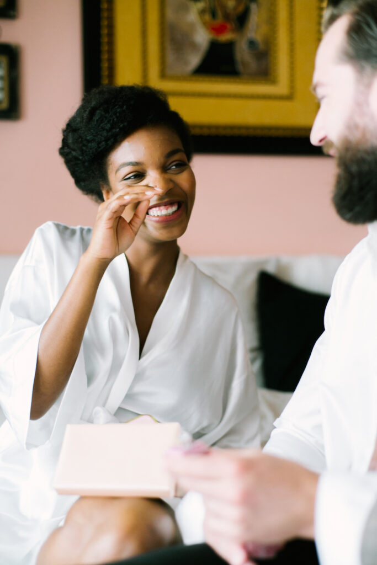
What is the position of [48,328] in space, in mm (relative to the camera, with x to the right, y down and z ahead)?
(-299, 97, 1164)

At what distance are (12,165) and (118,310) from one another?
118 centimetres

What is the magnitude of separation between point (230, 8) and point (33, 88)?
0.92m

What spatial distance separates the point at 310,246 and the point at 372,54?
1746mm

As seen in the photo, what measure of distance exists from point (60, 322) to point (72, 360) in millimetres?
85

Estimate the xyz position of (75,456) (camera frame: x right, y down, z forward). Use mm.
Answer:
(-172, 266, 832)

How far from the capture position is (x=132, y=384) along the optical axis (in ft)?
4.34

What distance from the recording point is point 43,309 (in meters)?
1.32

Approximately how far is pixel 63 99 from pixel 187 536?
1866 millimetres

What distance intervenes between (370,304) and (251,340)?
113 centimetres

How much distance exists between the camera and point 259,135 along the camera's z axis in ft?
8.09

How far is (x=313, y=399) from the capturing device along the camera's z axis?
3.44 feet

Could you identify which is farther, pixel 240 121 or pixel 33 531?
pixel 240 121

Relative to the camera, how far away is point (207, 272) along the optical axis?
212 cm

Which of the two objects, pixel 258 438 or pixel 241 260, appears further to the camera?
pixel 241 260

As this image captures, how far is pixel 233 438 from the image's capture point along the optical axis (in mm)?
1430

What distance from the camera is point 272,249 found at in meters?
2.55

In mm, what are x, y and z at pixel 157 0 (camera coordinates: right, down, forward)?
(-132, -1182, 2281)

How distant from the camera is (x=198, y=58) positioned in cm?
238

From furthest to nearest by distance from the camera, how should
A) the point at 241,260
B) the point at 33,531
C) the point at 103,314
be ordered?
1. the point at 241,260
2. the point at 103,314
3. the point at 33,531

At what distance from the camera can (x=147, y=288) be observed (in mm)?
1466

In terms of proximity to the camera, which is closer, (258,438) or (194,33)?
(258,438)

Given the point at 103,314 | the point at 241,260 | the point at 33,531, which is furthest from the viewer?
the point at 241,260
